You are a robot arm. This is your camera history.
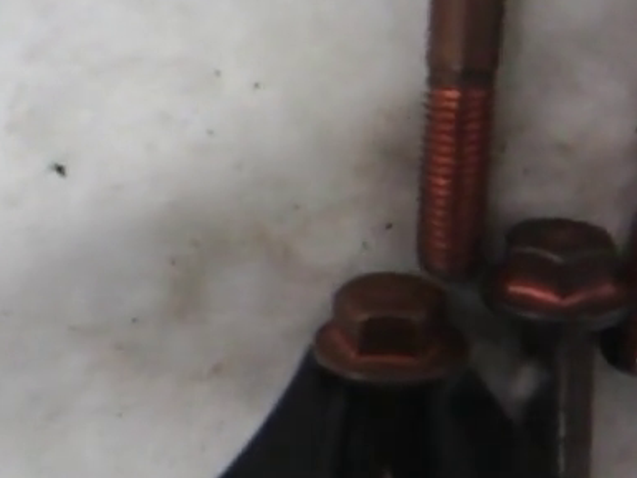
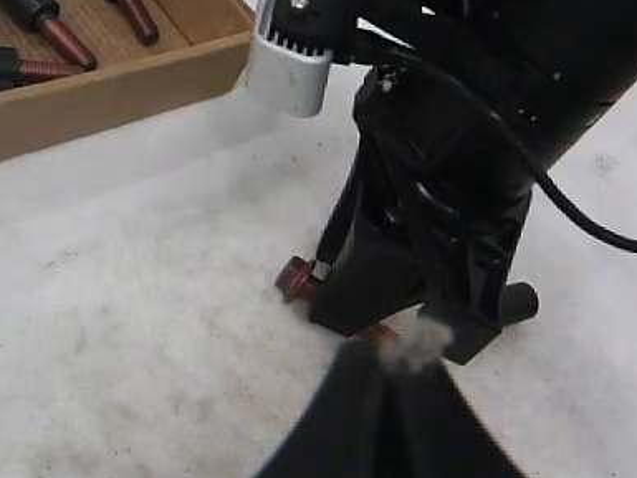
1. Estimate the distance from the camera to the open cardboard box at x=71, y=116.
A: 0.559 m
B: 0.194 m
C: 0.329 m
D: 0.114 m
C
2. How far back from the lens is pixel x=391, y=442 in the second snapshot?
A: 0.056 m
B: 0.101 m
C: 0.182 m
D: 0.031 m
B
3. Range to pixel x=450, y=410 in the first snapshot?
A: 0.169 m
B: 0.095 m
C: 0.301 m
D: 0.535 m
B
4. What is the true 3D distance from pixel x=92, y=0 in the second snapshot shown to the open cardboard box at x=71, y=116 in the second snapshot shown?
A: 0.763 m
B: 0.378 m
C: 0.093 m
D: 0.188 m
C
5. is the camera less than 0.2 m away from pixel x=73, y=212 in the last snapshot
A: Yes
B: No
B
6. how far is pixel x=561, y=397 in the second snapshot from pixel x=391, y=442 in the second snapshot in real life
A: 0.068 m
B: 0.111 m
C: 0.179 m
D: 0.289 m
D
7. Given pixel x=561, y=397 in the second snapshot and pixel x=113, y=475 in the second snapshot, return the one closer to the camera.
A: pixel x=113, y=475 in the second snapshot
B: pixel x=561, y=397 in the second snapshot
A
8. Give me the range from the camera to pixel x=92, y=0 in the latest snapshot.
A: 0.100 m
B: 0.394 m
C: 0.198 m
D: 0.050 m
B
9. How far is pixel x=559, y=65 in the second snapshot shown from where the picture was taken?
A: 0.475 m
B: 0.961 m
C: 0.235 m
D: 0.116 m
C
